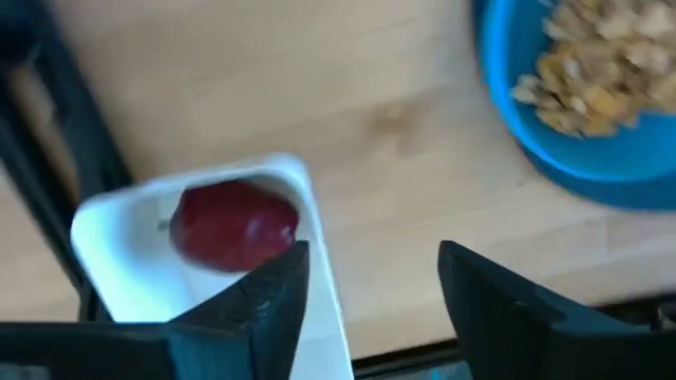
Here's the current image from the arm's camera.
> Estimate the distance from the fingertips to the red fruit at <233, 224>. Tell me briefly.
I'd put it at 12.6 centimeters.
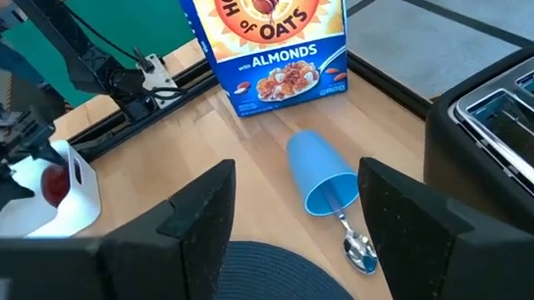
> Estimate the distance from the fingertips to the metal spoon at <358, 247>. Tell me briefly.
I'd put it at 31.5 centimeters.
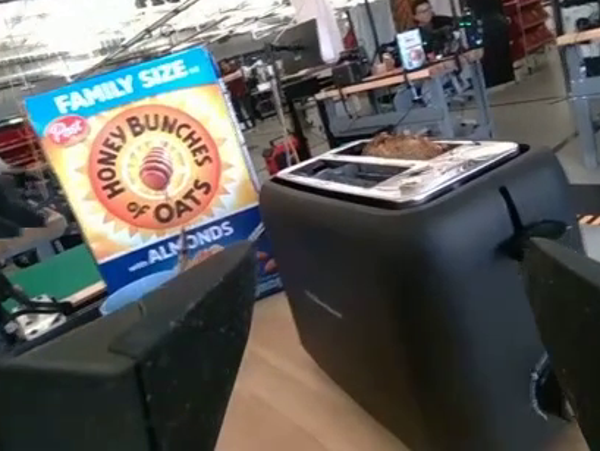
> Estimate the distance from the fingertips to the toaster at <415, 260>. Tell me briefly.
I'd put it at 13.9 centimeters.
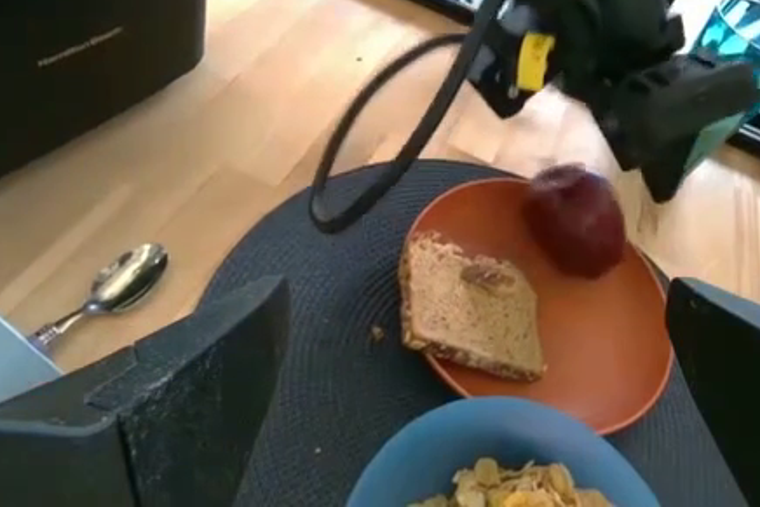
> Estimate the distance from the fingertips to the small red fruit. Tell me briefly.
I'd put it at 29.1 centimeters.
